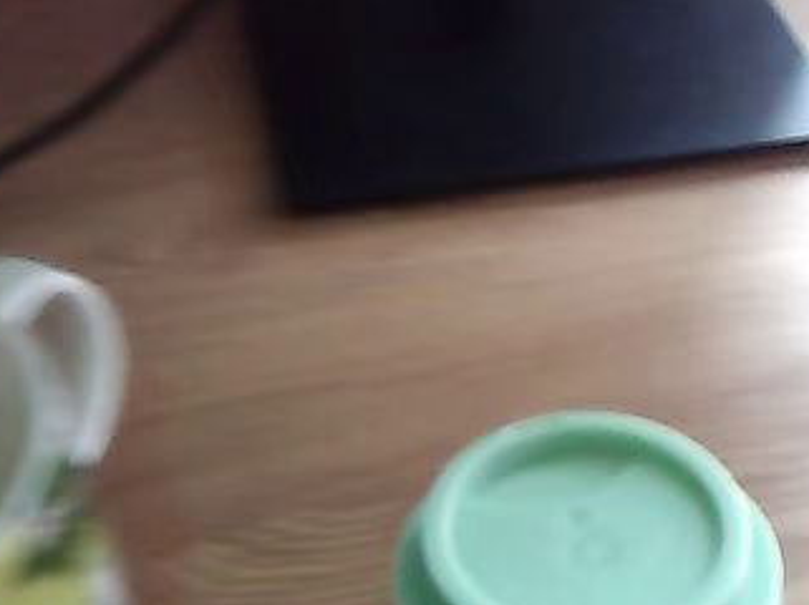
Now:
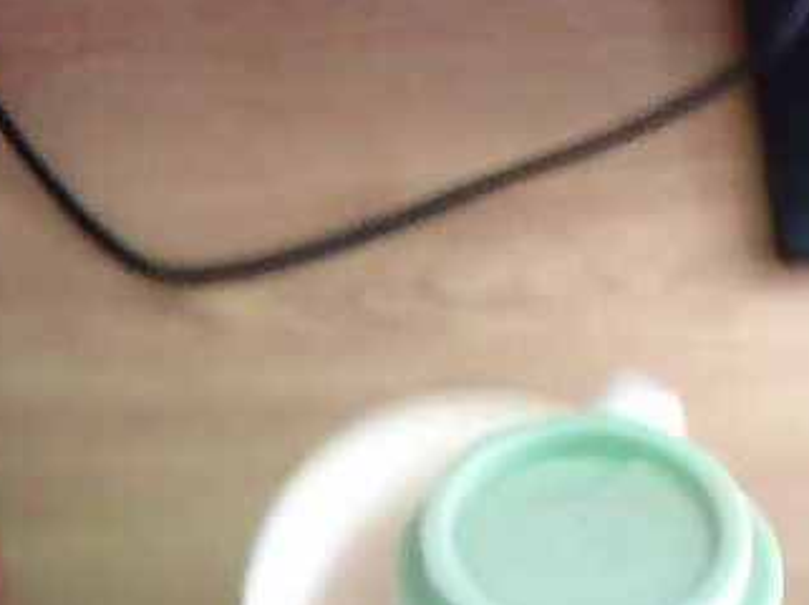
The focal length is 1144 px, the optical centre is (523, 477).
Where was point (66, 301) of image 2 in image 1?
out of view
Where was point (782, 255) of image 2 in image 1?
[294, 210]
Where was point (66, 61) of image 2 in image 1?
out of view
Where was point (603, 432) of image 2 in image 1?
moved
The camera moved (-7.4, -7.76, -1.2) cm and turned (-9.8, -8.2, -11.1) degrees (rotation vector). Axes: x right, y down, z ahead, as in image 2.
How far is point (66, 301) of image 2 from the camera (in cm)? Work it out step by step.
Same point in image 1: out of view, so can't triangulate
Depth by eye ≈ 32.0 cm
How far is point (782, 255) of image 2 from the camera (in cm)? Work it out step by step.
Same point in image 1: (294, 210)
Lens distortion: small
With the camera's turn undone = (294, 210) rotated by (9.8, 8.2, 11.1) degrees = (529, -26)
Parallax in y = -26 - 255 = -281 px
Pixels from centre = -26 - 477 = -503 px
Depth = (focal length * move down - pixels from centre * move ahead) / parallax = (1144 * (-7.76) - (-503) * (-1.2)) / (-281) = (-8877.44 - 603.6) / (-281) = -9481.04 / (-281) = 33.7 cm
